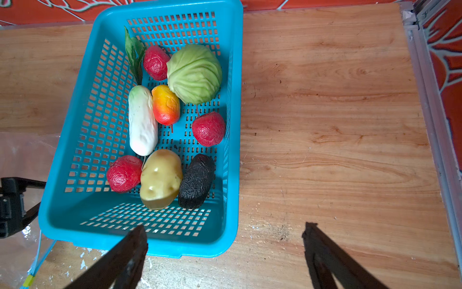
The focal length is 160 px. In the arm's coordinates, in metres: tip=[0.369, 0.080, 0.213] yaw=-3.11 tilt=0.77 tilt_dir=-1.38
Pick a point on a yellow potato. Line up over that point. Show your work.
Yellow potato: pixel (161, 174)
Spot straight below the gripper: (236, 211)
Gap right in the picture ≈ -0.122 m
Gap up in the picture ≈ 0.047 m
Picture right, in the arm's axes = (cos(yaw), sin(yaw)) = (cos(-3.11), sin(-3.11)) = (-1.000, -0.032)
Picture up, in the arm's axes = (-sin(yaw), cos(yaw)) = (0.032, -1.000)
Move = gap right × picture right + gap up × picture up = -0.122 × (-1.000, -0.032) + 0.047 × (0.032, -1.000) = (0.124, -0.043) m
New position = tip + move = (0.369, 0.080) + (0.124, -0.043) = (0.493, 0.037) m
Distance to move = √(0.124² + (-0.043)²) = 0.131 m
Already lined up (within 0.02 m)? 0.131 ≥ 0.02, so no
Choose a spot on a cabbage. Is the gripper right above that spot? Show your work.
Cabbage: pixel (195, 76)
Spot straight below the gripper: (236, 211)
Gap right in the picture ≈ -0.063 m
Gap up in the picture ≈ 0.188 m
Picture right, in the arm's axes = (cos(yaw), sin(yaw)) = (cos(-3.11), sin(-3.11)) = (-1.000, -0.032)
Picture up, in the arm's axes = (-sin(yaw), cos(yaw)) = (0.032, -1.000)
Move = gap right × picture right + gap up × picture up = -0.063 × (-1.000, -0.032) + 0.188 × (0.032, -1.000) = (0.069, -0.186) m
New position = tip + move = (0.369, 0.080) + (0.069, -0.186) = (0.438, -0.106) m
Distance to move = √(0.069² + (-0.186)²) = 0.198 m
Lined up (within 0.02 m)? 0.198 ≥ 0.02, so no
